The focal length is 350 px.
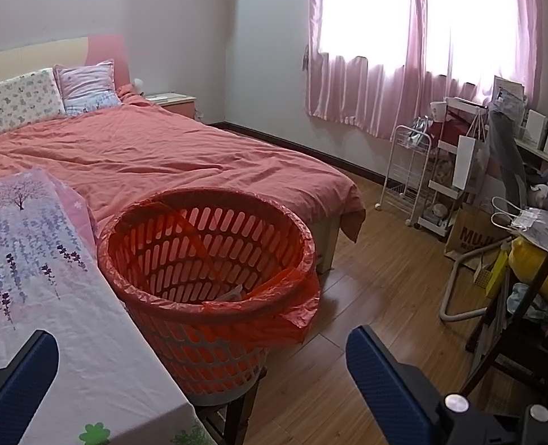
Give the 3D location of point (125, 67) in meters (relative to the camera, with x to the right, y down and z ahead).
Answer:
(-1.086, -1.215, 2.316)

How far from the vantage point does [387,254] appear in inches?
70.01

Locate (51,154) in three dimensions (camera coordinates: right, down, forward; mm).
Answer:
(-990, -325, 1328)

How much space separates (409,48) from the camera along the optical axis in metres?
1.963

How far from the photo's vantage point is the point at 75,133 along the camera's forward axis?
5.360 ft

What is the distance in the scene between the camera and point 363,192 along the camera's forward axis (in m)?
2.407

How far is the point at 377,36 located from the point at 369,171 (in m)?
1.019

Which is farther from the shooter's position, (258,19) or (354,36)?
(258,19)

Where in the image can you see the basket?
[210,294]

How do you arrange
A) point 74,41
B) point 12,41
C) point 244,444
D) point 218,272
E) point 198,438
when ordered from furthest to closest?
point 74,41
point 12,41
point 244,444
point 218,272
point 198,438

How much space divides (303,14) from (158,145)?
73.51 inches

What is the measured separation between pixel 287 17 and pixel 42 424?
121.02 inches

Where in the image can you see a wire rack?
(410, 170)

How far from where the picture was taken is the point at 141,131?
168.0cm

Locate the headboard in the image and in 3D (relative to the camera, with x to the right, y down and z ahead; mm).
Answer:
(1,69), at (-1717, -1057, 1603)

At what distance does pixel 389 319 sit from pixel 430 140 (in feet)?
3.490

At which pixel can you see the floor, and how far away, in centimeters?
(362, 317), 136.0 centimeters

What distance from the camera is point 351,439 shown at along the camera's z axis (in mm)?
871

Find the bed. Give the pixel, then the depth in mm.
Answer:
[148,159], 1355 mm

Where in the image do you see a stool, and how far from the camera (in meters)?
(238,410), 0.669 meters

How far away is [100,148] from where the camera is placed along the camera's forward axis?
145.6 centimetres

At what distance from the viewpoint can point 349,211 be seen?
54.52 inches

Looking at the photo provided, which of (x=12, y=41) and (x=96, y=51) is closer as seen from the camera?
(x=12, y=41)
